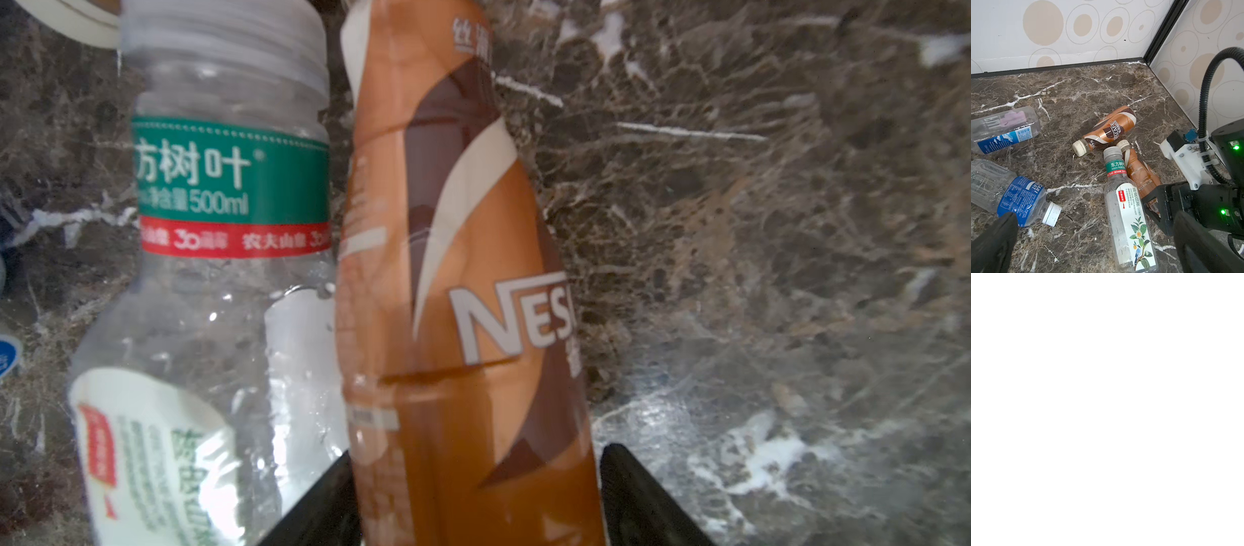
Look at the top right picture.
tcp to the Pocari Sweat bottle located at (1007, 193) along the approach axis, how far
about 4.4in
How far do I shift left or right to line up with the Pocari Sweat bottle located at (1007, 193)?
left 5.0in
